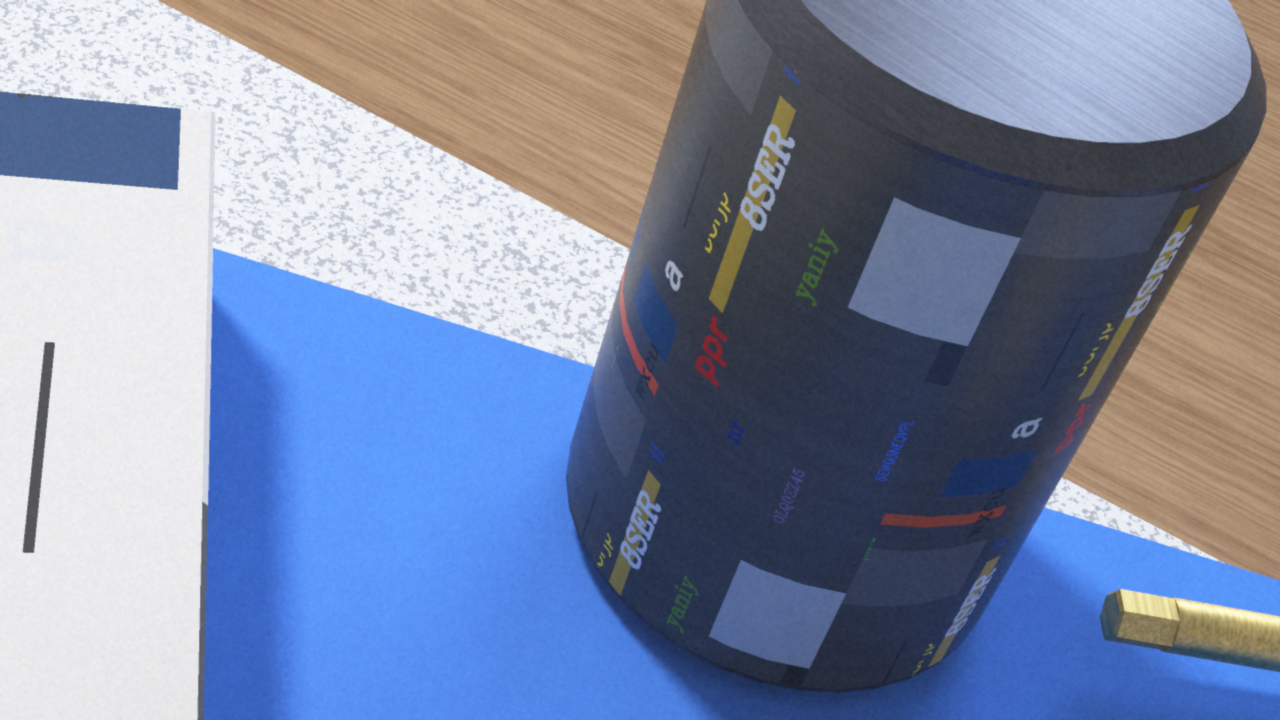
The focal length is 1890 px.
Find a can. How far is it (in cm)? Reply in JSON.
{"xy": [888, 309], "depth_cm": 23.8}
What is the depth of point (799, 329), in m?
0.246
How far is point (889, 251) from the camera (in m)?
0.233
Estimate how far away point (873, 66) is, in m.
0.224
